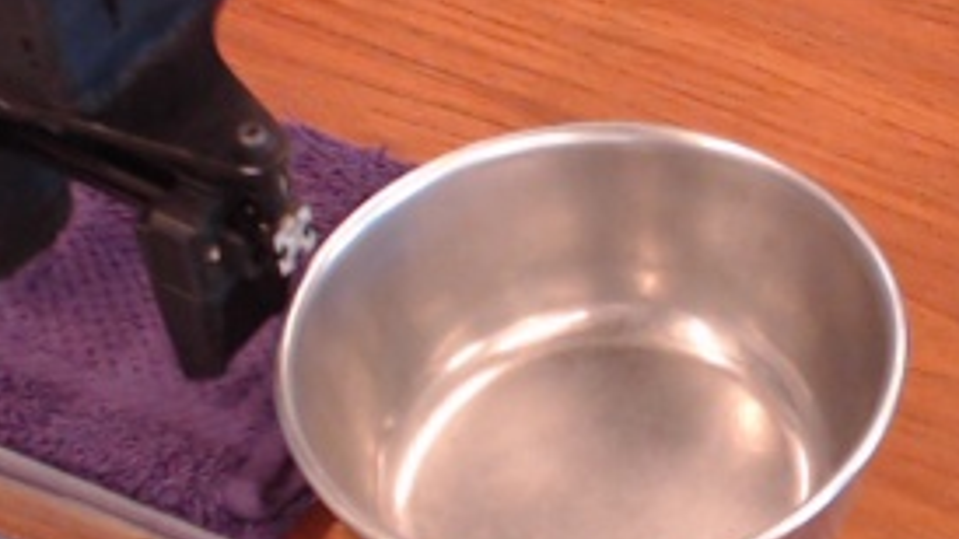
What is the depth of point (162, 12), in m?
0.394
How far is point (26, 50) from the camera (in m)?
0.376
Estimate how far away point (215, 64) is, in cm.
39.3
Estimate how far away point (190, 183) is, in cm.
39.7
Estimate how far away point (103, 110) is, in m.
0.385
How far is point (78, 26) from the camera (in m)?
0.374
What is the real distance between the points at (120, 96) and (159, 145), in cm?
1.5
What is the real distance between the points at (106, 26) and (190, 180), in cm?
3.3
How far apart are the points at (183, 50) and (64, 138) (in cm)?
3.2
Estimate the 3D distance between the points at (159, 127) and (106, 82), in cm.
1.5
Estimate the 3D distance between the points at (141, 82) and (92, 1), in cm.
2.0
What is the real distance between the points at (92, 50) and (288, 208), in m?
0.044
